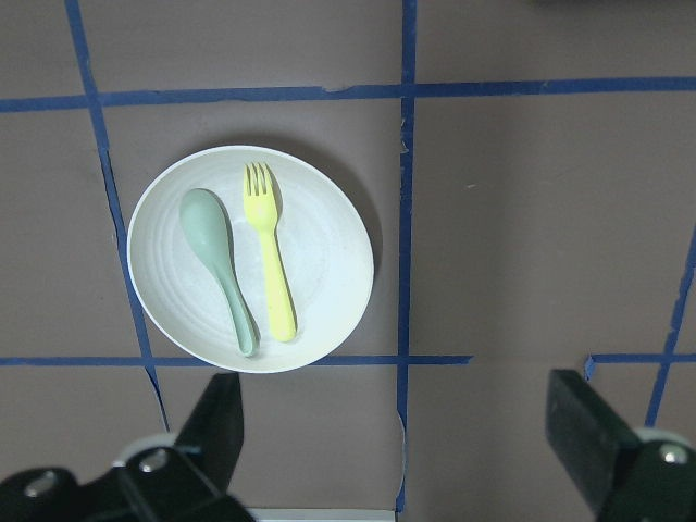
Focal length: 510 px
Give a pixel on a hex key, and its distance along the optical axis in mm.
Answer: not in view
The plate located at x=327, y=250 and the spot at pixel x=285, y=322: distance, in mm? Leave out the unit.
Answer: 74
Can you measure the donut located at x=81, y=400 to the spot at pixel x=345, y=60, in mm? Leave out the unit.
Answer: no donut visible
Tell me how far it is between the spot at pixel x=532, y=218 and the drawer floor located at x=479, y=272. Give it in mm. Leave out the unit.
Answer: not in frame
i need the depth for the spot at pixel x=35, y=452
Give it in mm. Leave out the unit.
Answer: 528
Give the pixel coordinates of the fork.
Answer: x=273, y=266
